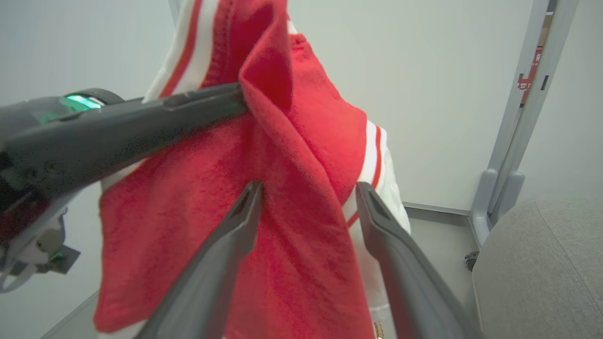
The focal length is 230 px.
[request] Estimate depth: the spot at (x=457, y=45). Answer in metres.
[reply] Approx. 0.56 metres.
[request] What's the spatial distance between the spot at (x=506, y=17) and the spot at (x=296, y=119) in metres?
[reply] Approx. 0.70 metres.
[request] Depth ordering question: the spot at (x=395, y=149) in front of the spot at (x=250, y=126) relative to the camera?
[reply] No.
[request] From the camera, how far is the spot at (x=296, y=119) in metres?
[reply] Approx. 0.11 metres.
[request] In three-dimensional space, how far apart are the spot at (x=399, y=22) and the spot at (x=250, y=126) in metres?
[reply] Approx. 0.66 metres.
[request] What distance separates the spot at (x=399, y=22) from the camera in metres?
[reply] Approx. 0.59 metres.
[request] What is the depth value of the spot at (x=371, y=67) in metres?
[reply] Approx. 0.66 metres.
[request] Is the gap between the camera and the spot at (x=506, y=17) smaller than 1 metre?
[reply] Yes.
